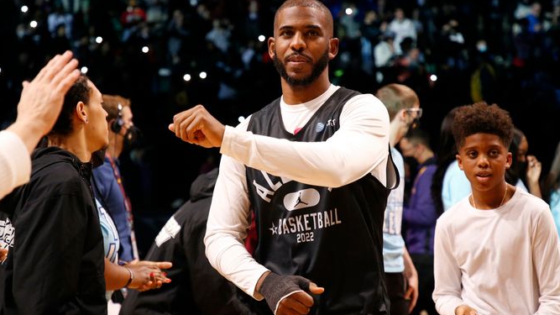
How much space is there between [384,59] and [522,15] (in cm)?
292

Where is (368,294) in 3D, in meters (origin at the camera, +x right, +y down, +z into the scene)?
(0.31, 0.47, 5.37)

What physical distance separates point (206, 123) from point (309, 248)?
91 cm

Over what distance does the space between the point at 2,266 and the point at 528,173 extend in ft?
20.9

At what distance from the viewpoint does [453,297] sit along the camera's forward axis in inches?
255

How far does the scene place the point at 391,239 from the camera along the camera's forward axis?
29.9ft

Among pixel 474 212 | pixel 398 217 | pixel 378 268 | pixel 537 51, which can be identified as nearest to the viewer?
pixel 378 268

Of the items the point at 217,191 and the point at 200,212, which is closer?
the point at 217,191

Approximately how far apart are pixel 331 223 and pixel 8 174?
1.87 metres

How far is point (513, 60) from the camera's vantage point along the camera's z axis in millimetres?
20758

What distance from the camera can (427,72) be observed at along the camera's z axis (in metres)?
20.0

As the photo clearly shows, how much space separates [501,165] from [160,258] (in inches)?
82.6

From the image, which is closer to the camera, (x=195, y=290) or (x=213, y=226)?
(x=213, y=226)

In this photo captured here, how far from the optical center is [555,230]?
612 cm

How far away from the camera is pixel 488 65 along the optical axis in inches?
772

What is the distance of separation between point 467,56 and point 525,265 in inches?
579

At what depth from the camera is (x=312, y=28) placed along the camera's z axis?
5.71 m

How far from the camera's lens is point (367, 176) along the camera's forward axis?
5461 mm

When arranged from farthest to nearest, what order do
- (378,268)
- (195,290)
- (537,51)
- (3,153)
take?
1. (537,51)
2. (195,290)
3. (378,268)
4. (3,153)

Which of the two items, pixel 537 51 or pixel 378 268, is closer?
pixel 378 268

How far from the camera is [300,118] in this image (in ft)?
18.8

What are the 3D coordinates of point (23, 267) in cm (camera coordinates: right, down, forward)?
(-83, 35, 499)

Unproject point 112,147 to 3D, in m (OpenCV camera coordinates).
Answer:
(-1.14, -0.07, 10.53)
